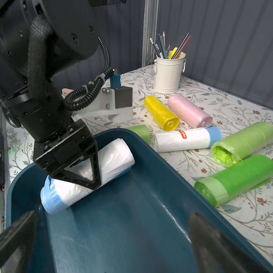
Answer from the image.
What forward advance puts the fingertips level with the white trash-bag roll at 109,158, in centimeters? Roughly 12.8 cm.
